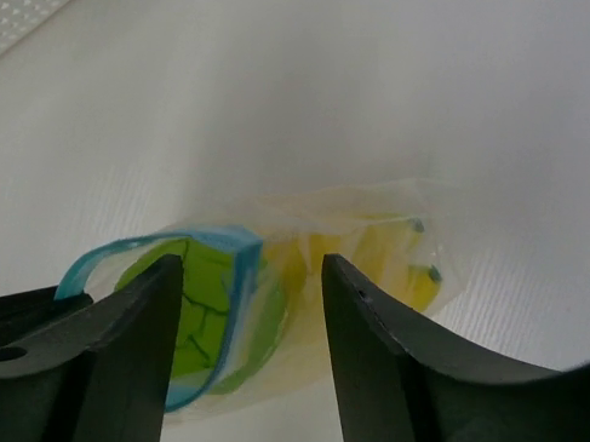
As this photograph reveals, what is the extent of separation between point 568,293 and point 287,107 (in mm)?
210

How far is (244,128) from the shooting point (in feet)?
1.08

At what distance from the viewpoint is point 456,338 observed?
3.50 inches

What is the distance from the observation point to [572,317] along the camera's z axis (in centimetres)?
29.6

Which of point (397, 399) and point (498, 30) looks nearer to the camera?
point (397, 399)

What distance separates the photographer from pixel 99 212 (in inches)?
13.74

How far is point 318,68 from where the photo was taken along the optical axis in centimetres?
32.2

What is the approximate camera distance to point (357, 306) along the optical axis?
105mm

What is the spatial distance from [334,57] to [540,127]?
0.449 feet

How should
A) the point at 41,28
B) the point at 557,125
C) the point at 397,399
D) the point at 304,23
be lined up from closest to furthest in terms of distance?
the point at 397,399
the point at 557,125
the point at 304,23
the point at 41,28

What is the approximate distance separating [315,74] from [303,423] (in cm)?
23.5

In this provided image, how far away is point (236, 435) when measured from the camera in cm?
33.1

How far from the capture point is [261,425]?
328 mm

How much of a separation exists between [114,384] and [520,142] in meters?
0.29

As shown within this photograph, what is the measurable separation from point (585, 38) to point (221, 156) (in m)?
0.24

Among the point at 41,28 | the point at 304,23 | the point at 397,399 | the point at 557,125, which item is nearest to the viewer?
the point at 397,399

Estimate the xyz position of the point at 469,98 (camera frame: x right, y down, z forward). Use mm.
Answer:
(111, -78, 305)

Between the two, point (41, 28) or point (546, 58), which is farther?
point (41, 28)

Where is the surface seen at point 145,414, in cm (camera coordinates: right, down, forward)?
(-3.3, 4.3, 10.6)

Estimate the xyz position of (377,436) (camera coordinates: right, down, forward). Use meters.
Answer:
(0.015, 0.040, 0.090)

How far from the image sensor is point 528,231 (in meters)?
0.30

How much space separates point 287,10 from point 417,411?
0.31 metres

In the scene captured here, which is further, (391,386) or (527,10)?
(527,10)
